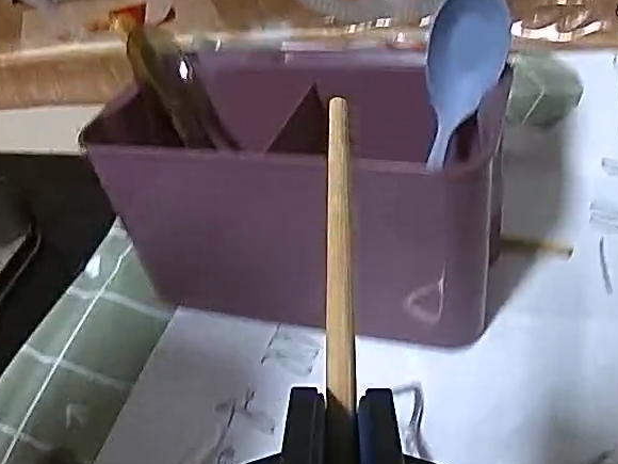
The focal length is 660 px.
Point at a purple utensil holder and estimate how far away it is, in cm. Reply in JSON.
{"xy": [226, 232], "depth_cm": 29.1}
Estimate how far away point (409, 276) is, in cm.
27.4
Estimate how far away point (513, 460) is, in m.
0.26
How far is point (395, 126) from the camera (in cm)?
30.9
